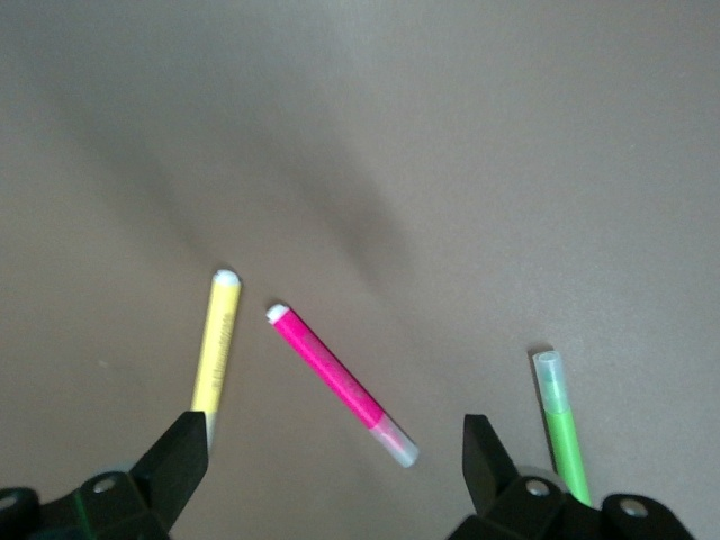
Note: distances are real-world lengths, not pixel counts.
* **distance from the point at (303,177) to the point at (449,28):** 113 mm
* **distance from the point at (276,344) to the point at (261,457):** 84 mm
* **the point at (52,115) ↔ the point at (268,223) distance:** 149 mm
* **the point at (449,28) range from camera:** 231 mm
* **further back: the point at (261,457) or the point at (303,177):** the point at (261,457)
* **the point at (268,223) depth from viewpoint:** 265 mm
* **the point at (601,231) depth estimate:** 244 mm
